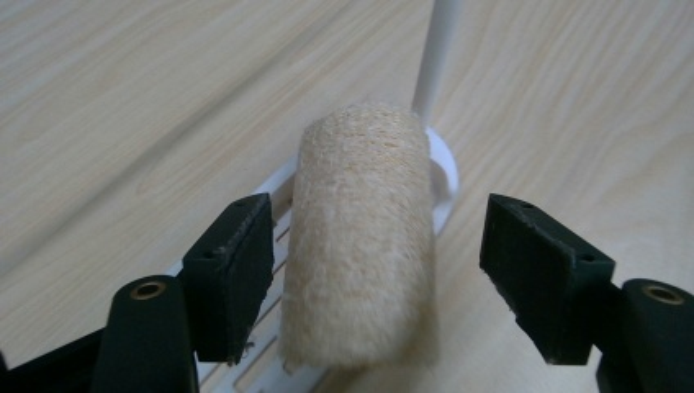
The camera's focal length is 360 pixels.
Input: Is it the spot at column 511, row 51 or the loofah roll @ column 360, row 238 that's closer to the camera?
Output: Looks like the loofah roll @ column 360, row 238.
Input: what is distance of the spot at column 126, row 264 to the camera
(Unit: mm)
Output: About 147 millimetres.
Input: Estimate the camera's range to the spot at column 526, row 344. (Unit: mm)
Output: About 133 millimetres from the camera.
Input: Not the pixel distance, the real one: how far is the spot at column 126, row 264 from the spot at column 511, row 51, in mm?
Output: My estimate is 221 millimetres.
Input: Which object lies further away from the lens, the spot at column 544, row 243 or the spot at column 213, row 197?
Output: I'd go with the spot at column 213, row 197.
